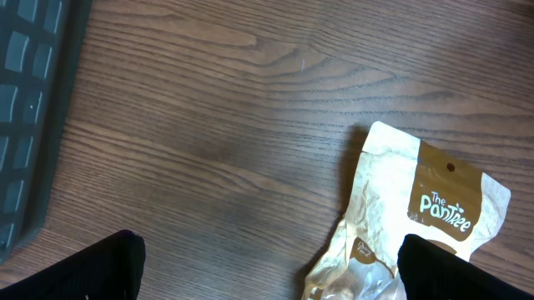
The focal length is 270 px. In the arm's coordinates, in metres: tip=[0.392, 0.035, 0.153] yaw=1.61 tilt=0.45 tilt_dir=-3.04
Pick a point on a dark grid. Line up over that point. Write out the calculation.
Dark grid: pixel (21, 129)
Going straight down, the gripper lands at: (272, 185)
Gap right in the picture ≈ -0.188 m
Gap up in the picture ≈ 0.047 m
Picture right, in the arm's axes = (cos(yaw), sin(yaw)) = (cos(1.61), sin(1.61)) = (-0.039, 0.999)
Picture up, in the arm's axes = (-sin(yaw), cos(yaw)) = (-0.999, -0.039)
Move = gap right × picture right + gap up × picture up = -0.188 × (-0.039, 0.999) + 0.047 × (-0.999, -0.039) = (-0.040, -0.190) m
Goal = tip + move = (0.392, 0.035) + (-0.040, -0.190) = (0.352, -0.155) m
Length of the move = √((-0.040)² + (-0.190)²) = 0.194 m
Lined up to begin with (within 0.02 m)? 0.194 ≥ 0.02, so no
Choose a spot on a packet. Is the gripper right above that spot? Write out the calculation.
Packet: pixel (421, 195)
Going straight down, the gripper lands at: (272, 185)
Gap right in the picture ≈ 0.114 m
Gap up in the picture ≈ 0.001 m
Picture right, in the arm's axes = (cos(yaw), sin(yaw)) = (cos(1.61), sin(1.61)) = (-0.039, 0.999)
Picture up, in the arm's axes = (-sin(yaw), cos(yaw)) = (-0.999, -0.039)
Move = gap right × picture right + gap up × picture up = 0.114 × (-0.039, 0.999) + 0.001 × (-0.999, -0.039) = (-0.005, 0.114) m
Goal = tip + move = (0.392, 0.035) + (-0.005, 0.114) = (0.387, 0.149) m
Length of the move = √((-0.005)² + 0.114²) = 0.114 m
Lined up (within 0.02 m)? 0.114 ≥ 0.02, so no
